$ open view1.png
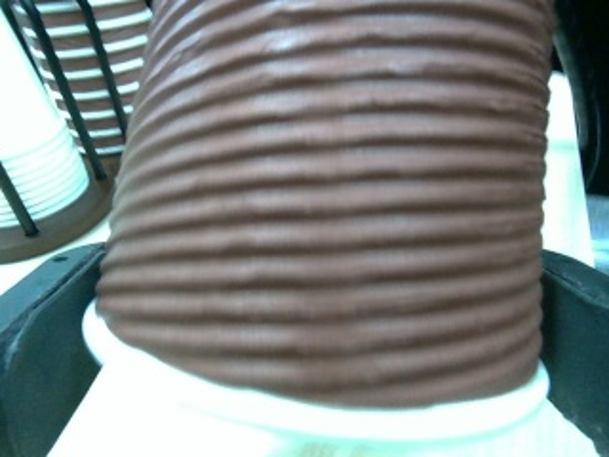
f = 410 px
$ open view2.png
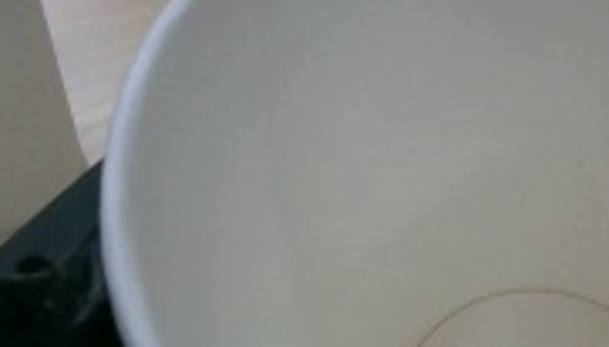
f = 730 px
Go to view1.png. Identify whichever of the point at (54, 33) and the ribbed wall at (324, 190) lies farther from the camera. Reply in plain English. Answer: In terms of distance to the camera, between the point at (54, 33) and the ribbed wall at (324, 190) the larger belongs to the point at (54, 33).
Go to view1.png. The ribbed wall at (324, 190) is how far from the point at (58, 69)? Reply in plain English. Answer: The estimated distance from the ribbed wall at (324, 190) to the point at (58, 69) is 0.249 metres.
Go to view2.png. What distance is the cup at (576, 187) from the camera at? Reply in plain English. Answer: The camera's distance to the cup at (576, 187) comes out to 0.114 metres.
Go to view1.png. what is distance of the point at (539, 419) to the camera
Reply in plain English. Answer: The point at (539, 419) is at a depth of 0.138 metres.
